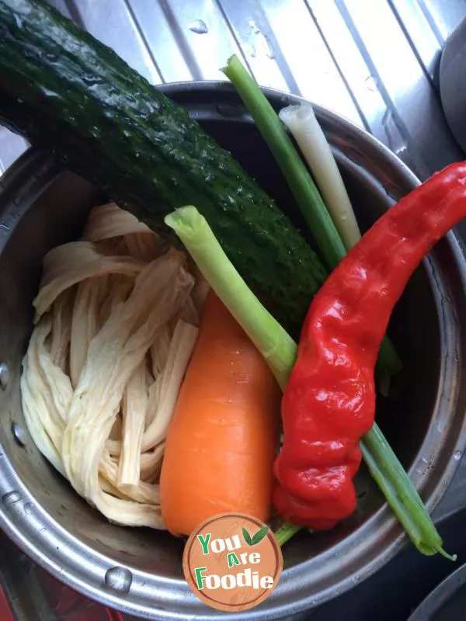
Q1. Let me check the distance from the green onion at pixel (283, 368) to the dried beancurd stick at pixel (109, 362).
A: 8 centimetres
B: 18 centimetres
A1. A

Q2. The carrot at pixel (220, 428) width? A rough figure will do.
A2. 4 centimetres

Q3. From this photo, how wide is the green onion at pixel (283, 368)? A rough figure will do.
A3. 1 centimetre

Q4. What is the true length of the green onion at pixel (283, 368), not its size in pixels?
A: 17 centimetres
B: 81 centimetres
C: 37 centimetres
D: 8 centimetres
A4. A

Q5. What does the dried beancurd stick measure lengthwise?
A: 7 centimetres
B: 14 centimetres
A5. B

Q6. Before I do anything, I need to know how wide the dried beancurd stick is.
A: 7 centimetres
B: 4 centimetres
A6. A

